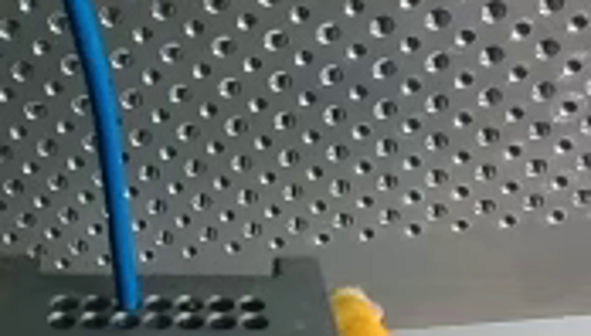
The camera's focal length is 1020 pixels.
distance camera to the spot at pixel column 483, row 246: 477 millimeters.
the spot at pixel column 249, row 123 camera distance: 420 millimeters.
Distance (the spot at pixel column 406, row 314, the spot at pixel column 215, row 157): 135 millimeters.
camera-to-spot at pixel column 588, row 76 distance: 418 millimeters.
